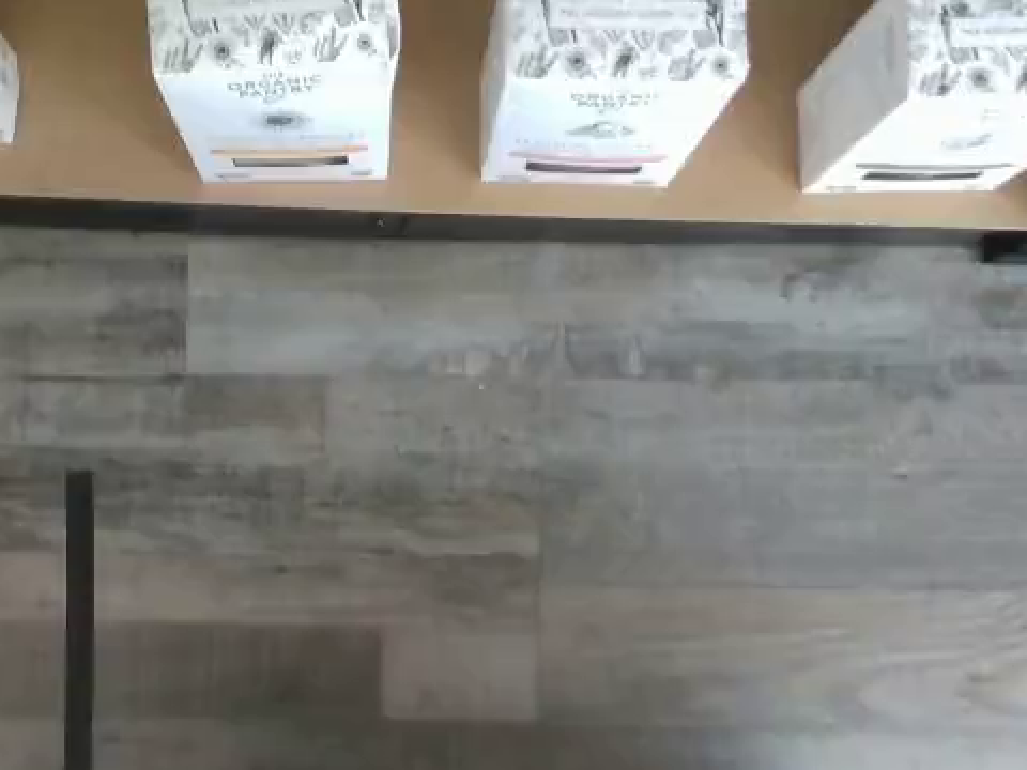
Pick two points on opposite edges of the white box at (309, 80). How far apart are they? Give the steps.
Actual size ~ 12.1 cm
Opposite edges: (157, 80), (392, 80)
Apparent size = 392 - 157 = 235 px
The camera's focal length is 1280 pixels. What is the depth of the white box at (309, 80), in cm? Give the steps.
Depth = focal length * actual size / apparent size = 1280 * 12.1 / 235 = 65.9 cm
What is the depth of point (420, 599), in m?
0.884
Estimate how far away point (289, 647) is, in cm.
88.3
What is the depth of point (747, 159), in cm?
83.1
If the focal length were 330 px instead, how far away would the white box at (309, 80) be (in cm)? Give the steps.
Depth = focal length * actual size / apparent size = 330 * 12.1 / 235 = 17.0 cm
